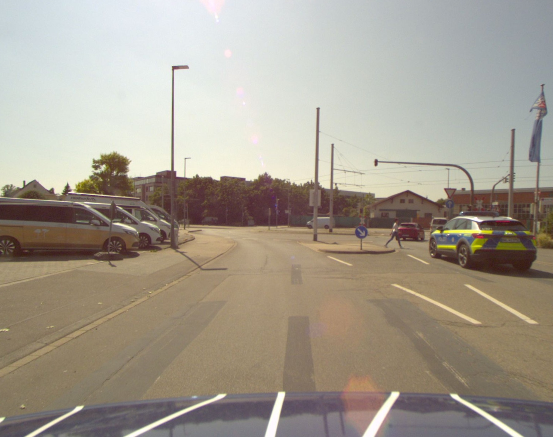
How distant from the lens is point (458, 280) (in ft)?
28.6

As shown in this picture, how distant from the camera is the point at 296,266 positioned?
11.6 metres

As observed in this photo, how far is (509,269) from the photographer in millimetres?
10708

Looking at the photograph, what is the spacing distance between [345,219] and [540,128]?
1803 inches

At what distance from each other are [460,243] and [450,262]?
2232 mm

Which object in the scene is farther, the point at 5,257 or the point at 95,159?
the point at 95,159

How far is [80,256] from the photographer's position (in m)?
12.7

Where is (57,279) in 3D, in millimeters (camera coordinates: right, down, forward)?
(-5523, 1546, 8631)

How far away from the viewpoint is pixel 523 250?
9.03 m

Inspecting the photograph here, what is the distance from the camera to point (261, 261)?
44.6ft

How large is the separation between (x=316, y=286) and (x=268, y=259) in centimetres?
588

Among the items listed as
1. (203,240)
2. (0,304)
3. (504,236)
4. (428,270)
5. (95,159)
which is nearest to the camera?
(0,304)

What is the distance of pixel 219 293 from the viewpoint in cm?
792

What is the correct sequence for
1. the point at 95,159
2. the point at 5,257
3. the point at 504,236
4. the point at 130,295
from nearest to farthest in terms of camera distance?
the point at 130,295 < the point at 504,236 < the point at 5,257 < the point at 95,159

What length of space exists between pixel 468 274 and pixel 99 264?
11504 millimetres

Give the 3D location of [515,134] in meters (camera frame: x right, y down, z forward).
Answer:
(17.46, -6.10, 24.24)

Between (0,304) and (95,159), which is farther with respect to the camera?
(95,159)

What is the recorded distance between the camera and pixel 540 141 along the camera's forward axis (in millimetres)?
16277

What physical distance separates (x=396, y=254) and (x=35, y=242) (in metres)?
13.9

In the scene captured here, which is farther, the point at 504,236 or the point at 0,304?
the point at 504,236

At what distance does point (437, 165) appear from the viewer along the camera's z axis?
92.0 feet

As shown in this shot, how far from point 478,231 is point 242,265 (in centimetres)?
774

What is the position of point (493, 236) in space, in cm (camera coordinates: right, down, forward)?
(602, 50, 916)
